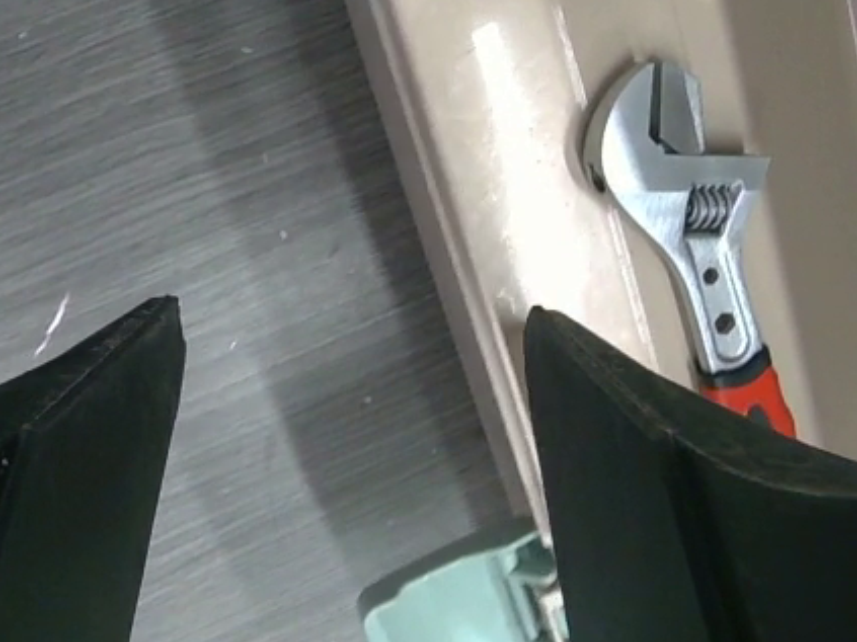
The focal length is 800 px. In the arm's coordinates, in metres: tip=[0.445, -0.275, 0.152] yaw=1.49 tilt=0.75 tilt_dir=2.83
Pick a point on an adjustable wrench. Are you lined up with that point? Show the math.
Adjustable wrench: pixel (689, 195)
Where the gripper would land, going straight down: (277, 220)
Offset right in the picture ≈ 0.146 m
Offset up in the picture ≈ 0.009 m
Picture right, in the arm's axes = (cos(yaw), sin(yaw)) = (cos(1.49), sin(1.49)) = (0.081, 0.997)
Picture up, in the arm's axes = (-sin(yaw), cos(yaw)) = (-0.997, 0.081)
Move = offset right × picture right + offset up × picture up = 0.146 × (0.081, 0.997) + 0.009 × (-0.997, 0.081) = (0.003, 0.146) m
Target = tip + move = (0.445, -0.275) + (0.003, 0.146) = (0.448, -0.129) m
Distance to move = √(0.003² + 0.146²) = 0.146 m
Lined up (within 0.02 m)? 0.146 ≥ 0.02, so no
